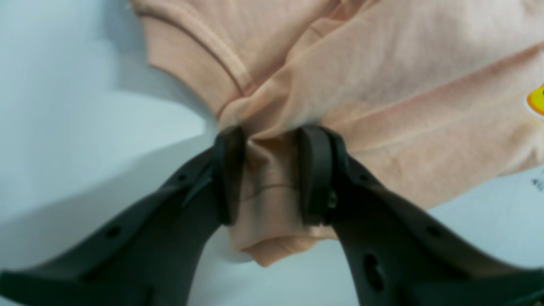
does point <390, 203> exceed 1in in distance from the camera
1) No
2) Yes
2
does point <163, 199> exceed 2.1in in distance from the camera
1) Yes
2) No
1
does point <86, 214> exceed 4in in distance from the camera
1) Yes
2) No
1
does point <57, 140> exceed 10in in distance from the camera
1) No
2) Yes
1
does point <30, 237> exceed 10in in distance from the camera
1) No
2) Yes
1
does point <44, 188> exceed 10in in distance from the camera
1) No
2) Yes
1
